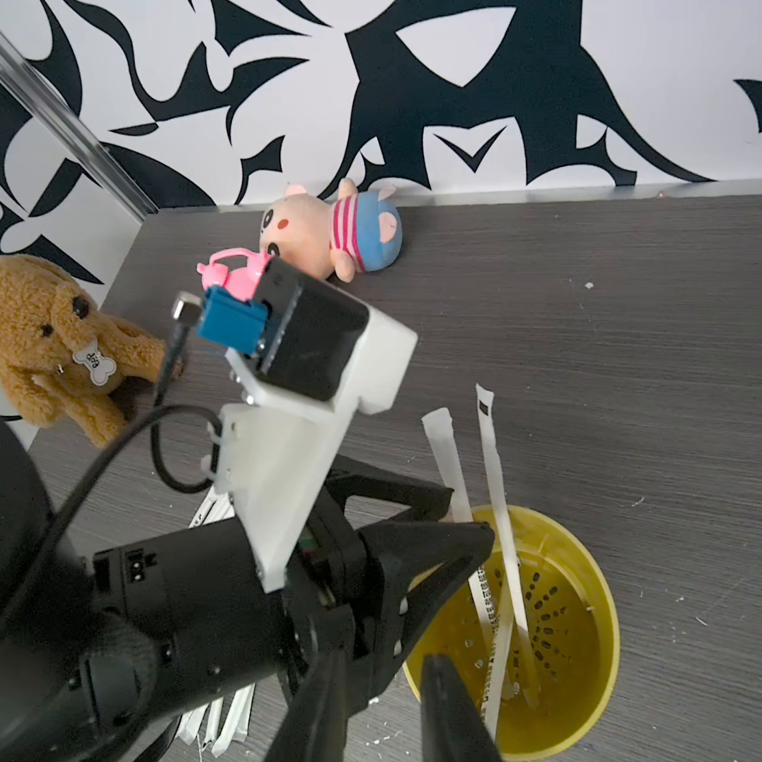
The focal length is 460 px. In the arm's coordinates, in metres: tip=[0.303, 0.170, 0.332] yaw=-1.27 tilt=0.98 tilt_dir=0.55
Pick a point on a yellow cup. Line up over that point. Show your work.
Yellow cup: at (567, 594)
Spot straight below the gripper: (530, 670)
Gap right in the image ≈ 0.036 m
Gap up in the image ≈ 0.038 m
Image right, in the arm's axes = (cos(yaw), sin(yaw)) = (cos(-1.27), sin(-1.27)) = (0.296, -0.955)
Image up, in the arm's axes = (-sin(yaw), cos(yaw)) = (0.955, 0.296)
Move = gap right × image right + gap up × image up = 0.036 × (0.296, -0.955) + 0.038 × (0.955, 0.296) = (0.047, -0.023) m
Goal = tip + move = (0.303, 0.170) + (0.047, -0.023) = (0.350, 0.147) m
Distance to move = √(0.047² + (-0.023)²) = 0.052 m
Lined up before moving (within 0.02 m)? 0.052 ≥ 0.02, so no
